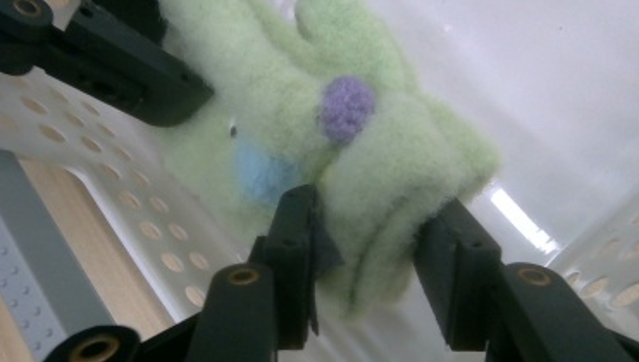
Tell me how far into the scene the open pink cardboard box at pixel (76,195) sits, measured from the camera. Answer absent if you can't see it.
absent
